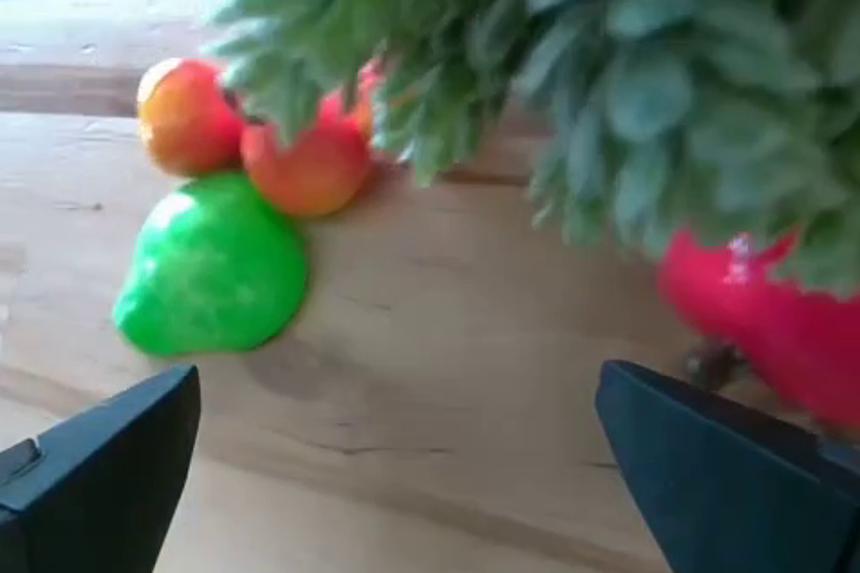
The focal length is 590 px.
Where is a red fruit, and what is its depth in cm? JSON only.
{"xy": [188, 118], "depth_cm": 14.9}
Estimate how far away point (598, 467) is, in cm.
12.5
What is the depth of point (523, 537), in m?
0.129
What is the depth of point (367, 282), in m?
0.151
